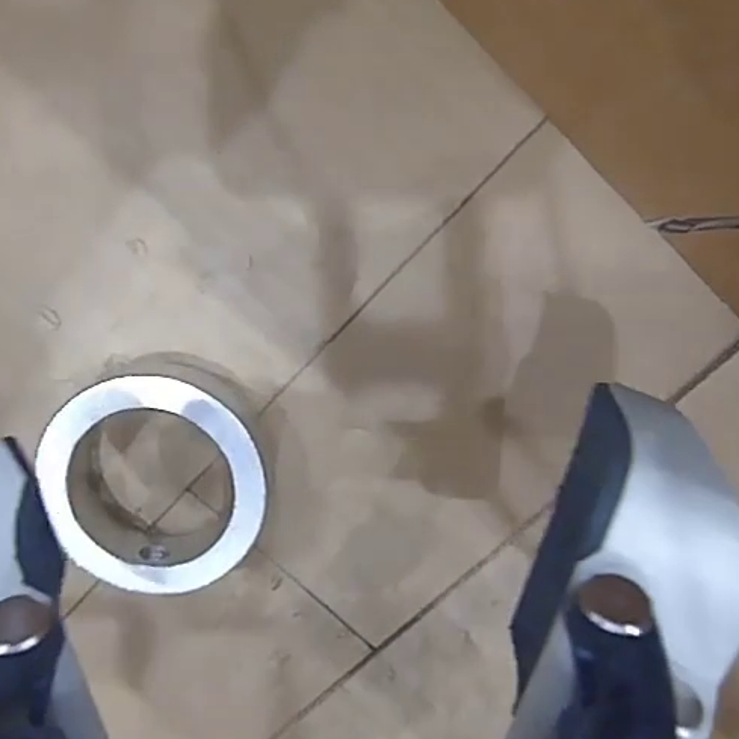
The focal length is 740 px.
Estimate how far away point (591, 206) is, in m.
0.16
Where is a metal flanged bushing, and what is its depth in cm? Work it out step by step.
Location: (103, 538)
Endpoints: (123, 373), (185, 591)
Span in pixels = sqrt((185 - 123)^2 + (591 - 373)^2) = 227 px
True span ≈ 5.1 cm
Depth = focal length * true span / span in pixels = 740 * 5.1 / 227 = 16.6 cm
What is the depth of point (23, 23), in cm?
15.4
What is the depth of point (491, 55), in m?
0.15
